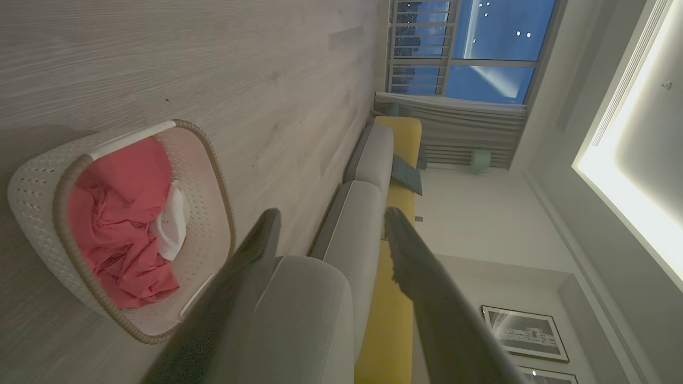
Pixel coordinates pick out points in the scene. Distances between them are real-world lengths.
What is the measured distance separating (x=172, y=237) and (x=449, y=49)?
4.184 m

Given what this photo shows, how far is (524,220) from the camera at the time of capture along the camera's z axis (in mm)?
3095

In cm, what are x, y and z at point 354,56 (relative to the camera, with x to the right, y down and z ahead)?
(12.8, -108.2, 219.1)

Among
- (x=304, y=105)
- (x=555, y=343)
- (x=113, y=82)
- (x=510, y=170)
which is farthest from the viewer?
(x=510, y=170)

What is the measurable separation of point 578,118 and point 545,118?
0.486m

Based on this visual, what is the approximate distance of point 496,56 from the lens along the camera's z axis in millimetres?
3559

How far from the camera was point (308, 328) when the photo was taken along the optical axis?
2.176ft

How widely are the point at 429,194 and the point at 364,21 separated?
89.04 inches

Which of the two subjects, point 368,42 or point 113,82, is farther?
point 368,42

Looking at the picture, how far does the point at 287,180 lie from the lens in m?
1.130

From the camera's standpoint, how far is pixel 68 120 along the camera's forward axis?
357mm

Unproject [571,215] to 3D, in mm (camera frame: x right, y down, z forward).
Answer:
(2705, 367, 2934)

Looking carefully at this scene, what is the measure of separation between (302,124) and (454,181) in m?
3.218

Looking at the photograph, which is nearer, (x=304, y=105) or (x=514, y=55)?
(x=304, y=105)

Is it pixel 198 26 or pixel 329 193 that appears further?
pixel 329 193

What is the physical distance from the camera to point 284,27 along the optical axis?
3.130ft

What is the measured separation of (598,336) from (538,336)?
431 millimetres

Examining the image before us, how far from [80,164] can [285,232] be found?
94.4 centimetres

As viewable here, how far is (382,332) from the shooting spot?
65.33 inches

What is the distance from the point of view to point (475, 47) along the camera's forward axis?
3551mm

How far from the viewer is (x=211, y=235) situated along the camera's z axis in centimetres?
50.8

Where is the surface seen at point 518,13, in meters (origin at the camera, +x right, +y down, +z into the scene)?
(2.315, -2.196, 3.223)

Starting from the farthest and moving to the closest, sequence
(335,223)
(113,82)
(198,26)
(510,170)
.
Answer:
(510,170) → (335,223) → (198,26) → (113,82)
